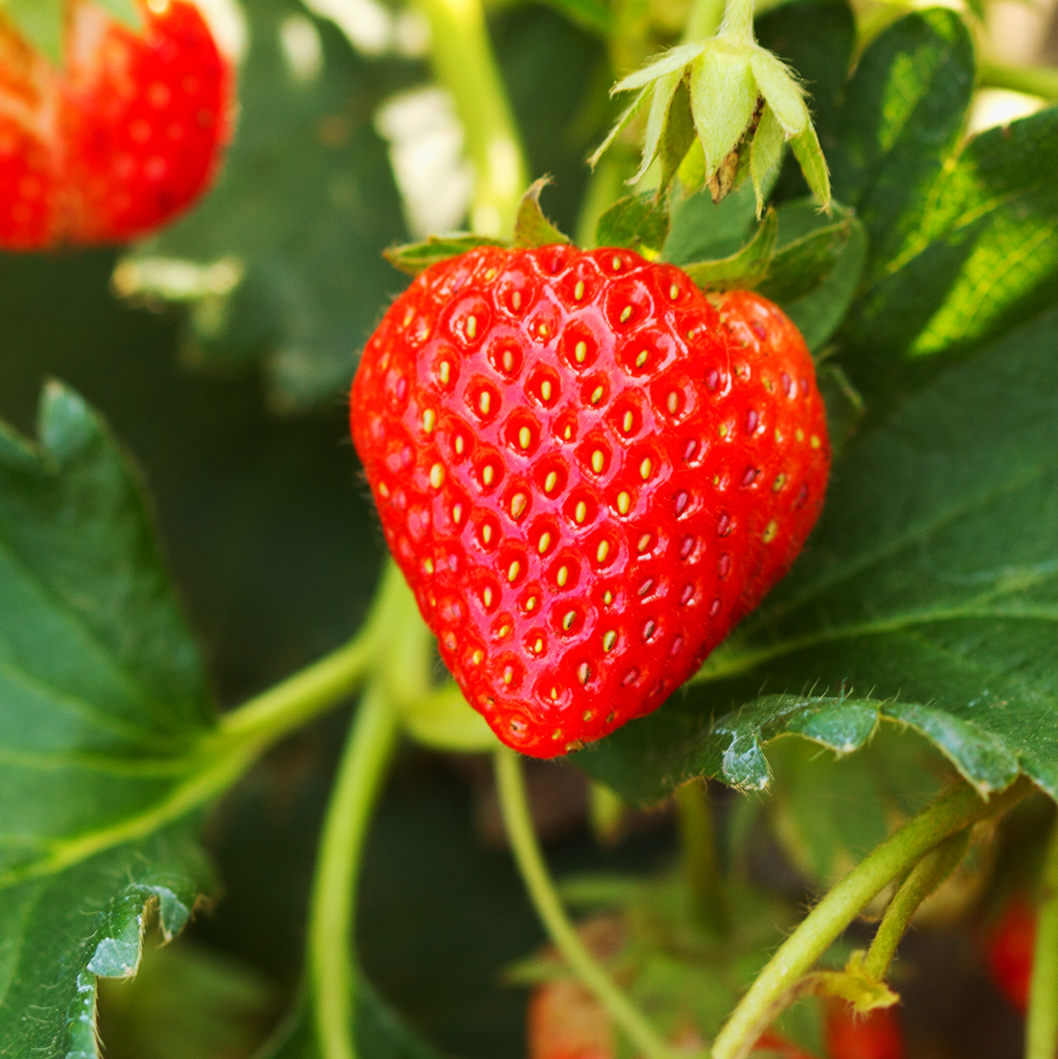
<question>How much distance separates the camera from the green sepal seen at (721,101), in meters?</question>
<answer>0.114</answer>
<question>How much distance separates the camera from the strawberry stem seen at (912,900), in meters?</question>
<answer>0.113</answer>
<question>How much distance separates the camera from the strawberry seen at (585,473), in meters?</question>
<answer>0.120</answer>
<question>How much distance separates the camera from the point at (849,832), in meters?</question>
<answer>0.180</answer>
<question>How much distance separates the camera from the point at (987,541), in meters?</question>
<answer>0.138</answer>
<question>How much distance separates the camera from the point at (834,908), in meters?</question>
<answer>0.112</answer>
